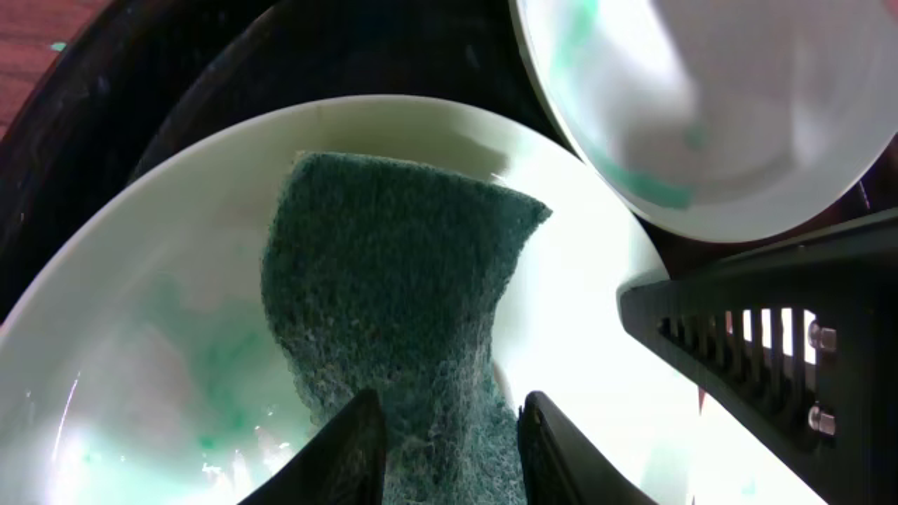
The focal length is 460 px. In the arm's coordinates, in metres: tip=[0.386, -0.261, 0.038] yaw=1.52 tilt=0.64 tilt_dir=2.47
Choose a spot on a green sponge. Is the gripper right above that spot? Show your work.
Green sponge: pixel (394, 309)
Going straight down, the gripper lands at: (409, 386)
Gap right in the picture ≈ -0.005 m
Gap up in the picture ≈ 0.021 m
Picture right, in the arm's axes = (cos(yaw), sin(yaw)) = (cos(1.52), sin(1.52)) = (0.051, 0.999)
Picture up, in the arm's axes = (-sin(yaw), cos(yaw)) = (-0.999, 0.051)
Move = gap right × picture right + gap up × picture up = -0.005 × (0.051, 0.999) + 0.021 × (-0.999, 0.051) = (-0.021, -0.004) m
Goal = tip + move = (0.386, -0.261) + (-0.021, -0.004) = (0.365, -0.265) m
Length of the move = √((-0.021)² + (-0.004)²) = 0.021 m
Lined up (within 0.02 m)? 0.021 ≥ 0.02, so no
